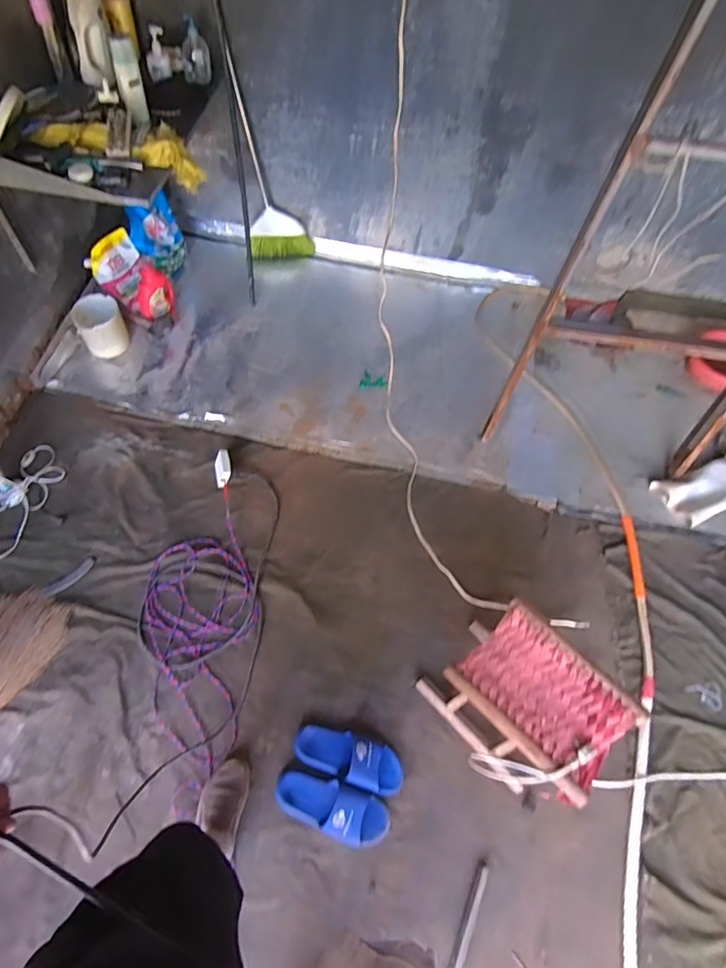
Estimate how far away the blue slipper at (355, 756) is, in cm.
113.9
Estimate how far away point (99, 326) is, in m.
1.661
